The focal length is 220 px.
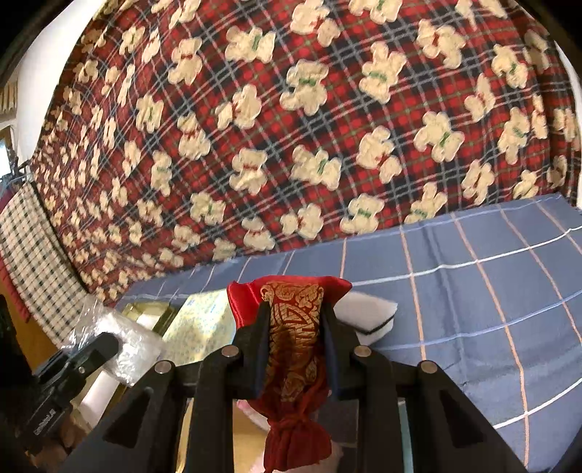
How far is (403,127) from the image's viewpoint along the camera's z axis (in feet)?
0.77

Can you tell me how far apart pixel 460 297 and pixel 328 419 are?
17.0 cm

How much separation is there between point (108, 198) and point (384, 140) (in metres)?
0.58

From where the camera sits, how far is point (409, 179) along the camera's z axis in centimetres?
27.8

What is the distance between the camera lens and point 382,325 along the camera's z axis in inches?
6.41

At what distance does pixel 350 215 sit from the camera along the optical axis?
339 mm

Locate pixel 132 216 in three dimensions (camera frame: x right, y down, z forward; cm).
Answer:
(-36.6, -7.8, 40.7)

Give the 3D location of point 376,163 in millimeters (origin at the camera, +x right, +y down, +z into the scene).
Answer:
(115, -120, 278)

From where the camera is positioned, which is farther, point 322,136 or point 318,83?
point 322,136

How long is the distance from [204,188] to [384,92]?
308 millimetres

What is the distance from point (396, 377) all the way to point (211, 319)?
206mm

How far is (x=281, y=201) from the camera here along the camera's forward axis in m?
0.34

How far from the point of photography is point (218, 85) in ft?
0.77

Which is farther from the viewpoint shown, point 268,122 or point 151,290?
point 151,290

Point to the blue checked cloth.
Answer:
[491,291]

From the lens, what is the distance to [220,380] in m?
0.06

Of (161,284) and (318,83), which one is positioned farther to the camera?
(161,284)

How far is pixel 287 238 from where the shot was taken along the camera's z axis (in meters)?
0.39
